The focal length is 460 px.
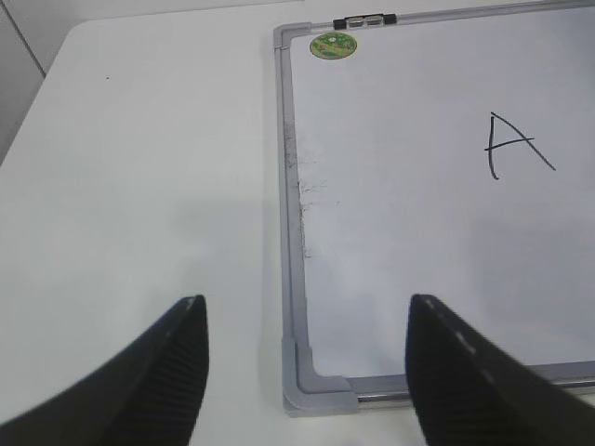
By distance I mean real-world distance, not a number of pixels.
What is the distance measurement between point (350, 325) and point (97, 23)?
0.534 m

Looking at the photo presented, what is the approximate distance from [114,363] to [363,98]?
41.8 centimetres

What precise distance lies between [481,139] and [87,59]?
1.510 feet

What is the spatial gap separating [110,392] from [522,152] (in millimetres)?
407

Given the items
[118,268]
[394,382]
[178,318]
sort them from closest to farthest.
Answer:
[178,318] < [394,382] < [118,268]

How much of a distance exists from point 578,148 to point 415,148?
13.9 centimetres

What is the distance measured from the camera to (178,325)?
0.324 feet

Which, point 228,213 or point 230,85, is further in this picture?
point 230,85

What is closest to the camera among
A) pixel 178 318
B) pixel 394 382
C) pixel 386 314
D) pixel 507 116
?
pixel 178 318

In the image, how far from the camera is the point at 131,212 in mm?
403

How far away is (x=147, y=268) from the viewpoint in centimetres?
36.5

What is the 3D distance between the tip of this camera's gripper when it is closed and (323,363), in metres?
0.196

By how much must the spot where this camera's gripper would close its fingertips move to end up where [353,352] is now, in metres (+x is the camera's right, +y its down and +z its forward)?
(0.035, 0.065, 0.185)

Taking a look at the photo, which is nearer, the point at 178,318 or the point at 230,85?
the point at 178,318

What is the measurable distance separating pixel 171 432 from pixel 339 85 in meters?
0.431

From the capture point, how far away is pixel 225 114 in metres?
0.474

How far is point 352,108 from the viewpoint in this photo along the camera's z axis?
45.7 cm

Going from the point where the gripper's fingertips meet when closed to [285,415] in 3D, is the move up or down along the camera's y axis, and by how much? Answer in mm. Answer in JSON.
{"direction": "down", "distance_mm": 99}

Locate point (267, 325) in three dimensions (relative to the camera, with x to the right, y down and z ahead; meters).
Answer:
(-0.022, 0.084, 0.327)

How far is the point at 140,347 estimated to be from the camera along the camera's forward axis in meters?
0.090

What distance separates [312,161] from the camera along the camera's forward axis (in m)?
0.417

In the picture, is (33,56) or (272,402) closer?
(272,402)

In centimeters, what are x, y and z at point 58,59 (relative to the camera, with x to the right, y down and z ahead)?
(-29.4, -18.3, 56.7)

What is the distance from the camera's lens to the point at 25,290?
0.362 metres

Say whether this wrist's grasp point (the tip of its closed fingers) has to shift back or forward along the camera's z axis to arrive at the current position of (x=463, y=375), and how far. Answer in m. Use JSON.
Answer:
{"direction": "back", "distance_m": 0.038}

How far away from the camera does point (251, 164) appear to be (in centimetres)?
42.6

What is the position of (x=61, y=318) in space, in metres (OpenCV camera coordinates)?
(-0.176, 0.082, 0.344)
